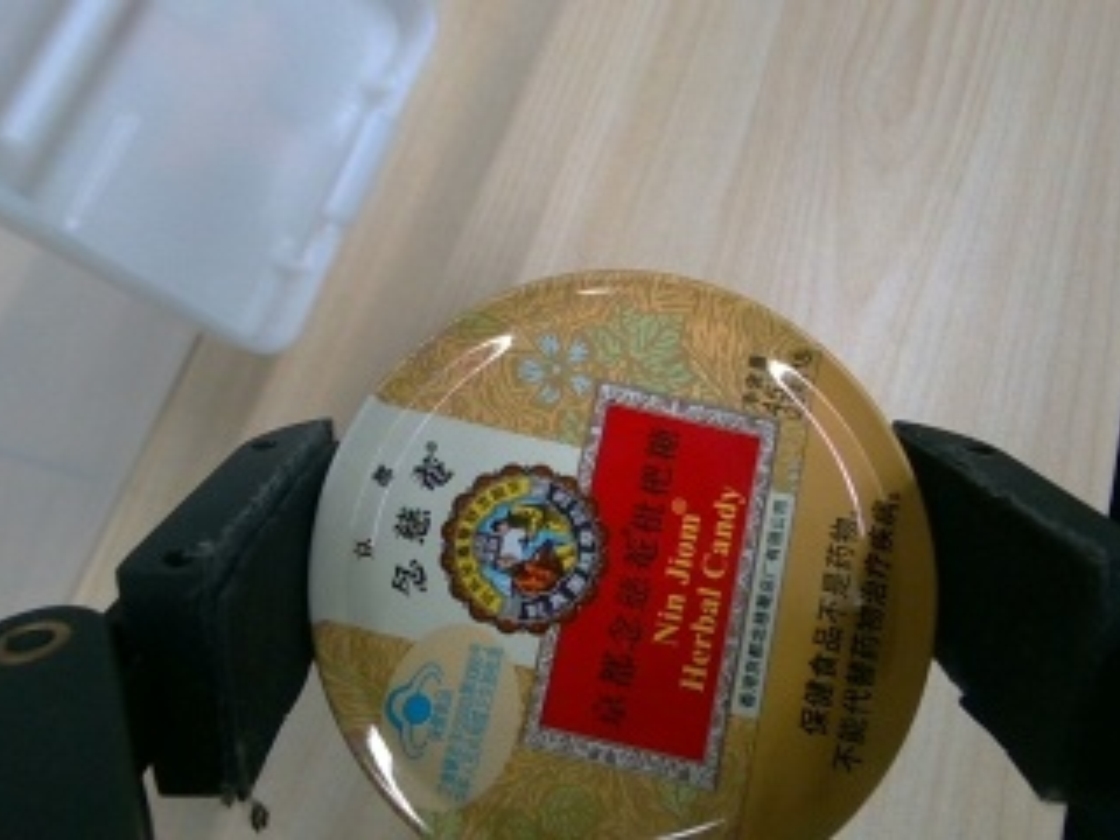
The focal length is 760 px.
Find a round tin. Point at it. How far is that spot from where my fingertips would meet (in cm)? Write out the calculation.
Where the fingertips would meet: pixel (607, 470), depth ≈ 11.4 cm
Round tin: pixel (621, 572), depth ≈ 7.9 cm
Forward = object depth - fingertip depth = 7.9 - 11.4 = -3.5 cm
Right of the fingertips ≈ -0.1 cm
Down from the fingertips ≈ 0.8 cm
Total distance = sqrt(forward^2 + right^2 + down^2) = sqrt((-3.5)^2 + (-0.1)^2 + 0.8^2) = 3.6 cm
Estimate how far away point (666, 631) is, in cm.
7.8
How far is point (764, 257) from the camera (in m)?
0.184
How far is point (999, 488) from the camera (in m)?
0.078
